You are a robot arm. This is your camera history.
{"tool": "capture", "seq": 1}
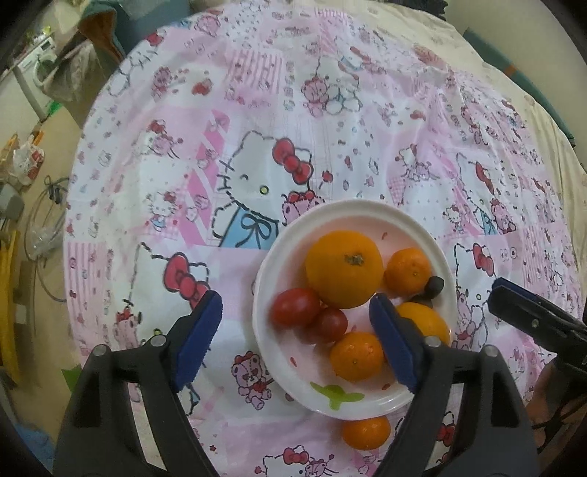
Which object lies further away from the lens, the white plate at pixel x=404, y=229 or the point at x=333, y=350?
the white plate at pixel x=404, y=229
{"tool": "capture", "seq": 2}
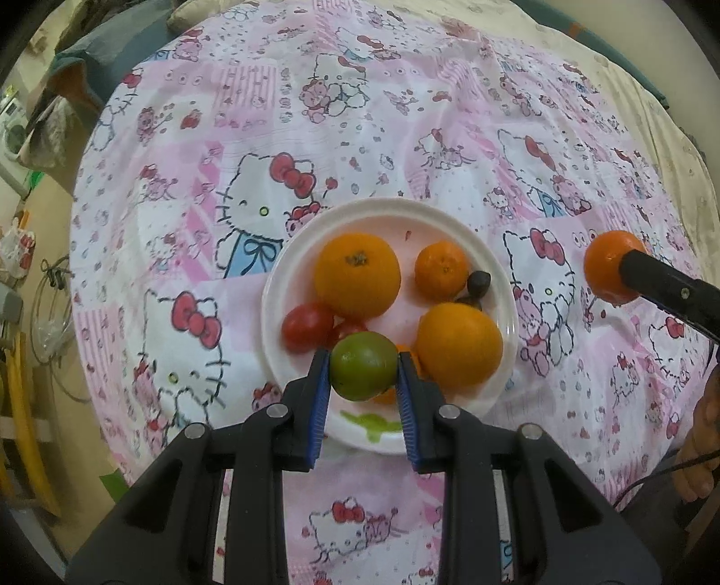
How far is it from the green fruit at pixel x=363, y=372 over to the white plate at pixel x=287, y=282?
about 4.5 in
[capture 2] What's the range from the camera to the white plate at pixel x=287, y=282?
about 7.8 in
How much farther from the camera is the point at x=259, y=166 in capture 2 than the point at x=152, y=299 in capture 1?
3.9 in
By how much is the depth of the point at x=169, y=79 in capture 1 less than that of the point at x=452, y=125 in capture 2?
2.9 in
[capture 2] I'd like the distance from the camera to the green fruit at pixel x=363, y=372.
about 4.1 in
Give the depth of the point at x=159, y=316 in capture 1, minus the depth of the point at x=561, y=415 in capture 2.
-2.0 in
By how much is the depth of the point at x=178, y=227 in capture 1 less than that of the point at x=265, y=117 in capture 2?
3.7 in
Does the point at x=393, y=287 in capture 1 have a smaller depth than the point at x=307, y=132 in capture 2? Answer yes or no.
yes
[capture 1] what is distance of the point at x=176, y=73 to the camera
about 8.6 in
